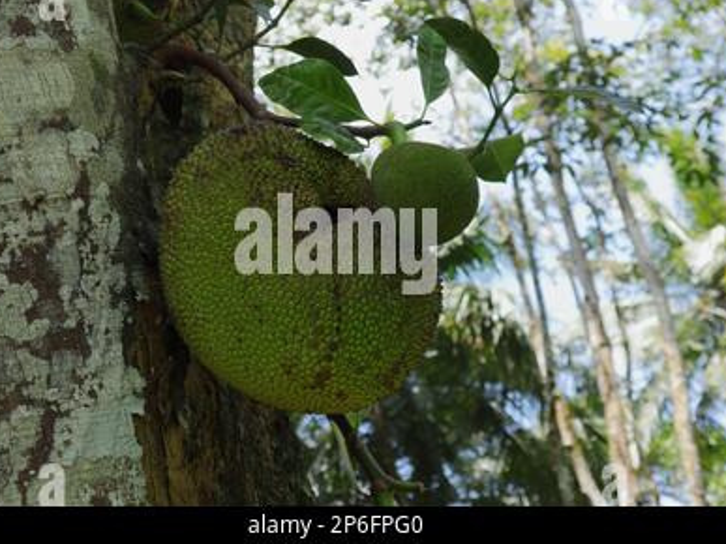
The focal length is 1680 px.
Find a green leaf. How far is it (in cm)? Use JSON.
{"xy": [314, 92], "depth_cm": 144.6}
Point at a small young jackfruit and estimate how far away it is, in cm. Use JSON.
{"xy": [276, 308], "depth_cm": 130.4}
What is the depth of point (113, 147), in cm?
127.7
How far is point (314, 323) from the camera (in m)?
1.31
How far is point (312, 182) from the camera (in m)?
1.40
